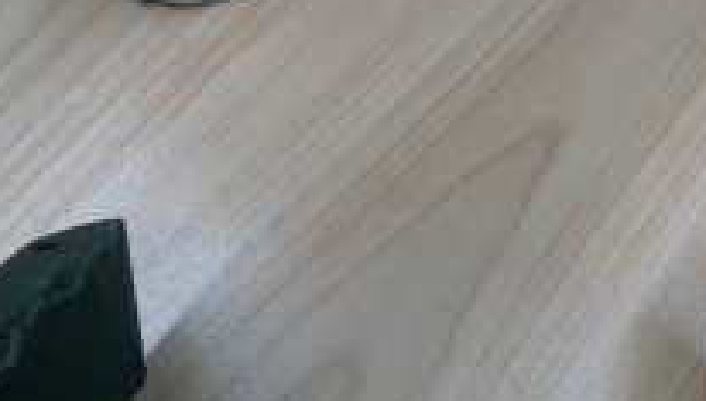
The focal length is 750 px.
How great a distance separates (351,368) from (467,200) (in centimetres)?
3.2

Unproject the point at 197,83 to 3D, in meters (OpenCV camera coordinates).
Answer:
(-0.025, -0.019, 0.126)

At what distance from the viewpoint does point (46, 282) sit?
0.252ft

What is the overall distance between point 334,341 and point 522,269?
0.029 metres

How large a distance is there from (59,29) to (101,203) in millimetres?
36

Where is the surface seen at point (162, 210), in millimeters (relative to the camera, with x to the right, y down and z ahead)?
(-29, 2, 114)

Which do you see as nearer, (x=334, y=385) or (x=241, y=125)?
(x=334, y=385)

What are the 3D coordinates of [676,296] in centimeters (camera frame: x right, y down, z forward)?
(4.7, 1.4, 10.5)

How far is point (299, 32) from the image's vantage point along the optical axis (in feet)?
0.429

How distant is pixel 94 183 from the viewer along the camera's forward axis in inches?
4.60

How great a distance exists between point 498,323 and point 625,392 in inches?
0.77

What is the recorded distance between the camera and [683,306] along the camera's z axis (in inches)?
4.09

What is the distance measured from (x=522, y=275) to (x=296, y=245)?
0.033 meters

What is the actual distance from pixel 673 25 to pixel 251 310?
87 millimetres

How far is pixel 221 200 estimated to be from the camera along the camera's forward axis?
0.376ft

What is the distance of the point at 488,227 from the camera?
111mm

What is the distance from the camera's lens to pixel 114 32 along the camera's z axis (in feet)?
0.432

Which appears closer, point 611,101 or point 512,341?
point 512,341

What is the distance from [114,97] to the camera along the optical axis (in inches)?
4.91

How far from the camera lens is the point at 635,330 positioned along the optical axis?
102mm

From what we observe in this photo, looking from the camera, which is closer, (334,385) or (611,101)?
(334,385)
